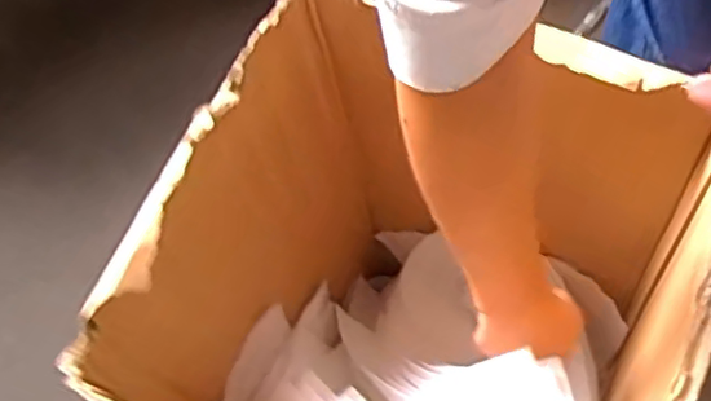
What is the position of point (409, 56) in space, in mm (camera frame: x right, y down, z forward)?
(22, -57, 315)

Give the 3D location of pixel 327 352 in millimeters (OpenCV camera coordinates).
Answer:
(-26, 145, 734)

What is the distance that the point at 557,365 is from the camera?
1.582 feet

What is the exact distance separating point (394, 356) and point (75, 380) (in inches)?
15.33

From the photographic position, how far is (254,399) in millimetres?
633

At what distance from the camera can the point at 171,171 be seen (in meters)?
0.447

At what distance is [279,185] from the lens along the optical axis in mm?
595

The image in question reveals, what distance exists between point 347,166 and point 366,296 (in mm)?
206

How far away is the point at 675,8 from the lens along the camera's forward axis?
19.59 inches

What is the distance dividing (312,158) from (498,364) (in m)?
0.226

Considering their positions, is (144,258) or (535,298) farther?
(535,298)

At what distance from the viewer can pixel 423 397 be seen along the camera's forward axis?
588 millimetres

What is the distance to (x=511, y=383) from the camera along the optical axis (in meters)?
0.515

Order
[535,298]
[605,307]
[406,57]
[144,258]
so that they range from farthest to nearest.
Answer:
[605,307] > [535,298] > [144,258] > [406,57]

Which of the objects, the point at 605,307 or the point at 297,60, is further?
the point at 605,307

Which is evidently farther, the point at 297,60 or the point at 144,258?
the point at 297,60

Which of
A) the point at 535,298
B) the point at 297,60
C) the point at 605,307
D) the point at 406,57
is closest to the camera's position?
the point at 406,57

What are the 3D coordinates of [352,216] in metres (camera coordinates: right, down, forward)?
(-0.002, 0.016, 0.741)

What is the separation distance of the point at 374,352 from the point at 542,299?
0.286m

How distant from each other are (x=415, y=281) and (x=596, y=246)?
195 millimetres

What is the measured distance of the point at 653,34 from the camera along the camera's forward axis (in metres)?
0.525

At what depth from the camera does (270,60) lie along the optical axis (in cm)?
52.0

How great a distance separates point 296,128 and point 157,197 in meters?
0.176
